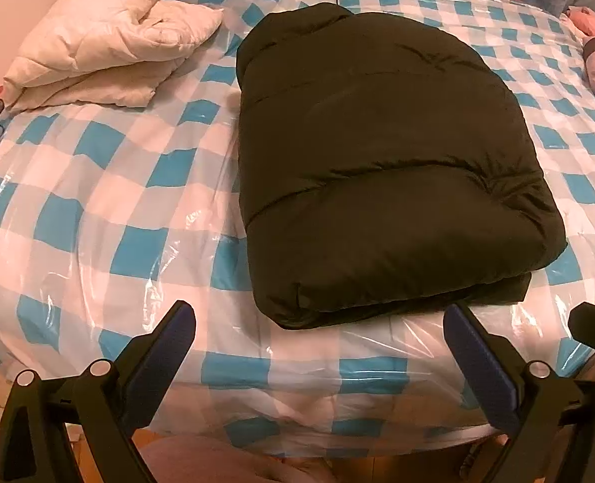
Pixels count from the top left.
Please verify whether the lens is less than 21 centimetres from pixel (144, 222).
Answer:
no
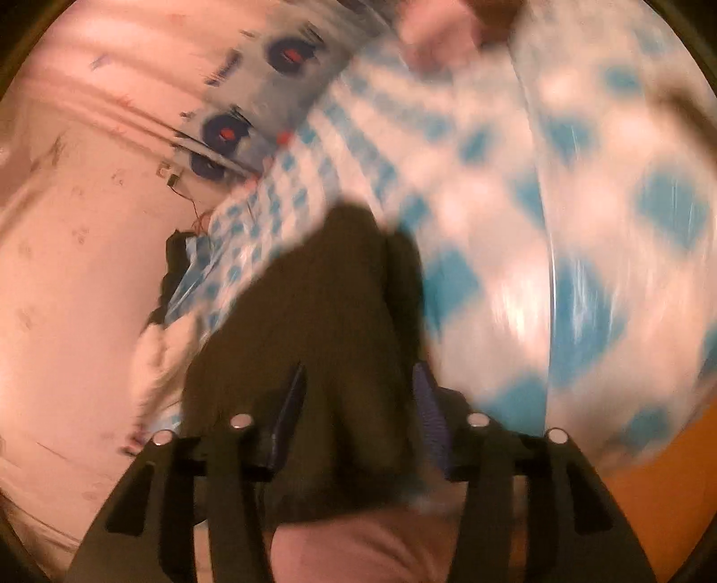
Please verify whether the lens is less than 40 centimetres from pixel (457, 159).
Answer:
yes
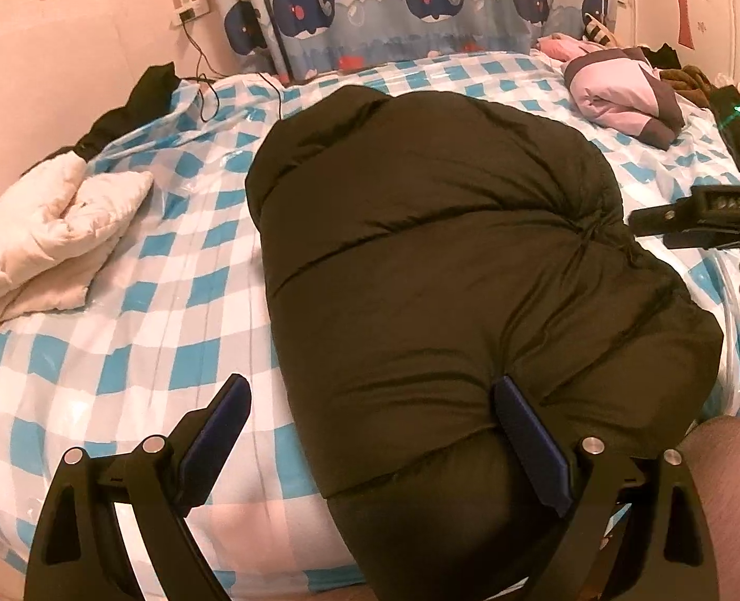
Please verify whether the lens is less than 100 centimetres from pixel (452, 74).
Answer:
yes
